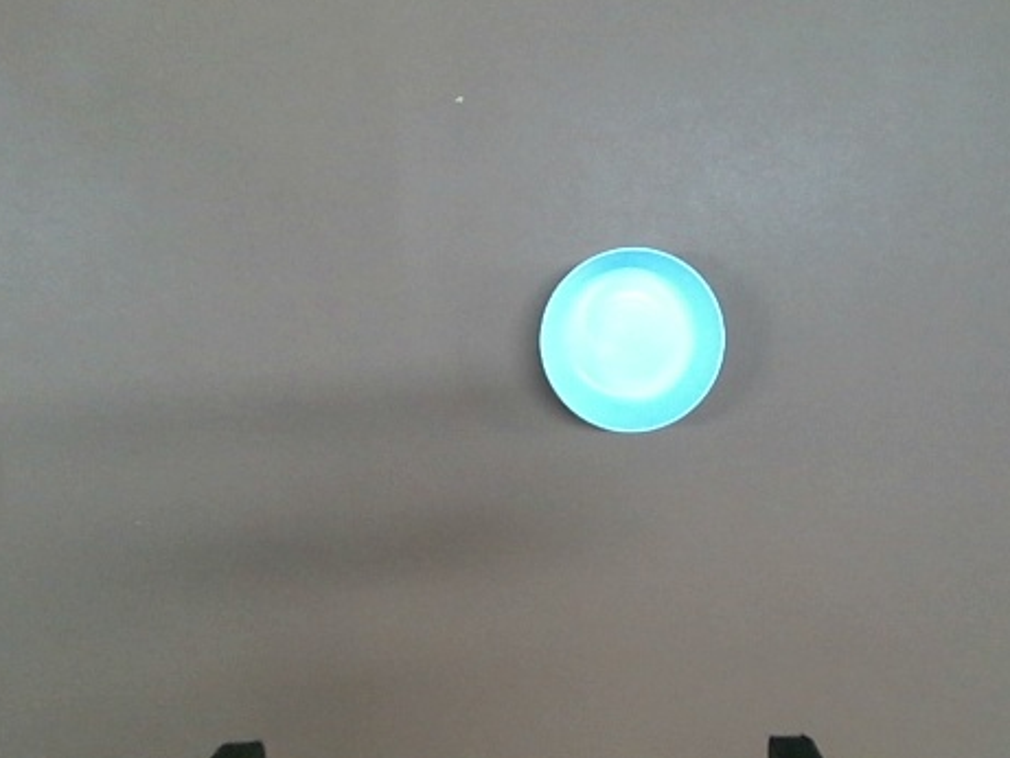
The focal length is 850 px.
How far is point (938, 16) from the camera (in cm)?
55.2
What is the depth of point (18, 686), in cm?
65.1
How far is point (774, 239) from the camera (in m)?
0.582
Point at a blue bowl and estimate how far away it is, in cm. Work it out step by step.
Pixel: (632, 338)
Opposite edges: (537, 340), (726, 340)
Span in pixels = 726 - 537 = 189 px
Actual span ≈ 12.6 cm
Depth = focal length × actual span / span in pixels = 850 × 12.6 / 189 = 56.7 cm
